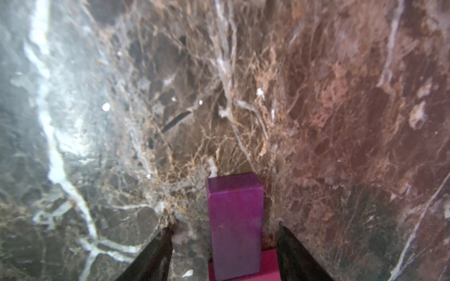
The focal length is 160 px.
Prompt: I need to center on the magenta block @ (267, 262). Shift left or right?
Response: right

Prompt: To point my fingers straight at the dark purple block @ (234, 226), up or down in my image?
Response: up

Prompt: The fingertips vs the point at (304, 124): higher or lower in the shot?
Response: lower

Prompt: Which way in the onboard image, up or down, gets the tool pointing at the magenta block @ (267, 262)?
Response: down

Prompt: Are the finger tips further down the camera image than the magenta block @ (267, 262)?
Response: no

